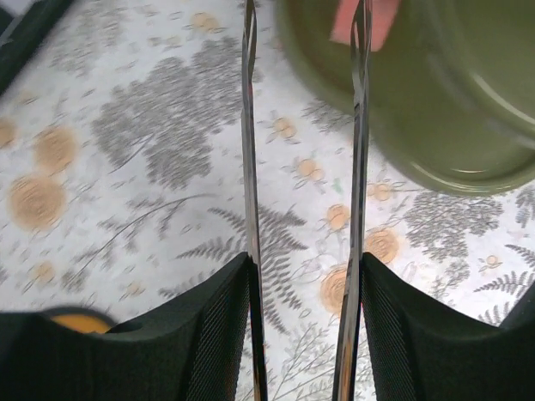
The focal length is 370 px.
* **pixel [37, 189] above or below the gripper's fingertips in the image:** above
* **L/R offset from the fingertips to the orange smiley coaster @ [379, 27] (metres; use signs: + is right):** +0.05
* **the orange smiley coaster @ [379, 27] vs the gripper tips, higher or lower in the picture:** higher
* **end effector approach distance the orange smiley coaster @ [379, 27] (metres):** 0.18
